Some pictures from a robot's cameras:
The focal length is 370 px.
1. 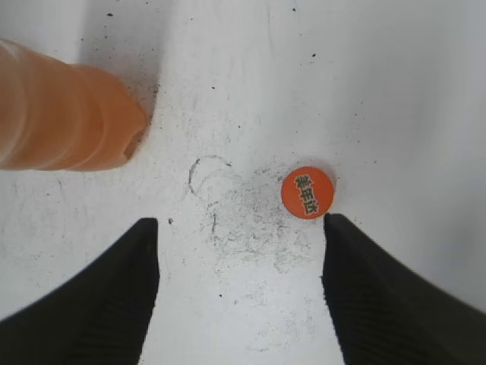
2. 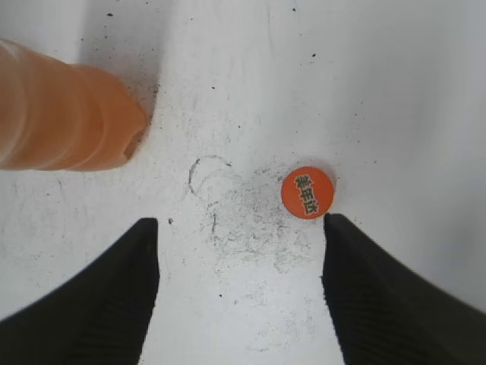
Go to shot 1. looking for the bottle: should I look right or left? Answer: Left
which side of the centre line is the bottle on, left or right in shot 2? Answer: Left
